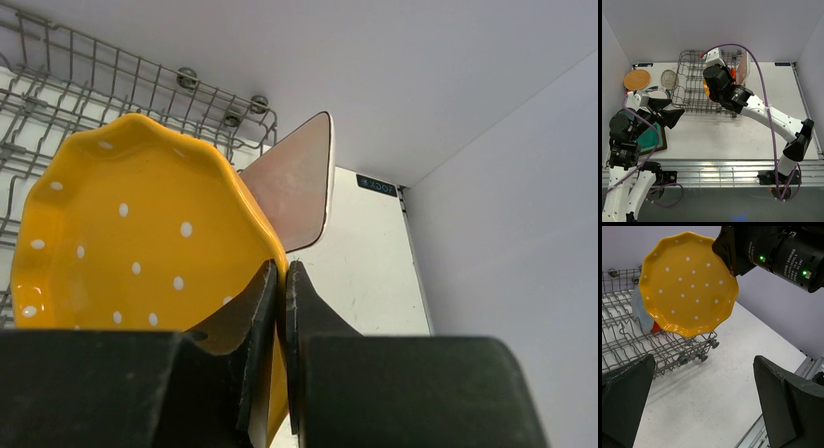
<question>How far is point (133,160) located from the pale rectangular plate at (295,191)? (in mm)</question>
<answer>237 mm</answer>
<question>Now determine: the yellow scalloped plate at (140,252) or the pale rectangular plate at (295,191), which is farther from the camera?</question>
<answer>the pale rectangular plate</answer>
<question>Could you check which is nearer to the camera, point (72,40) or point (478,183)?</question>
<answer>point (72,40)</answer>
